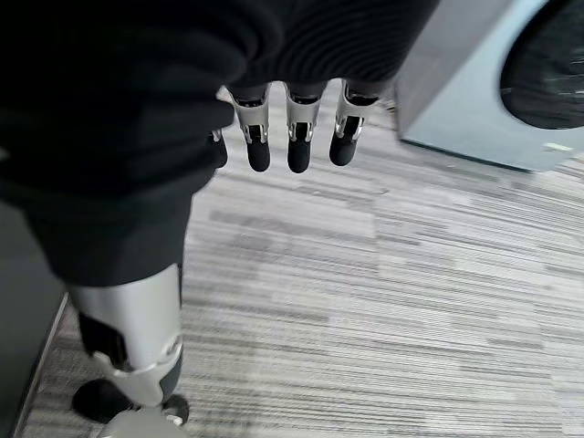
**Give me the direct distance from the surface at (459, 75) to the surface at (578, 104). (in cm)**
30.1 cm

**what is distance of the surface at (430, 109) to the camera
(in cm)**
77.4 cm

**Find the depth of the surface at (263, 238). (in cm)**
65.8 cm

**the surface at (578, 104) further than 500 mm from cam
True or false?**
True

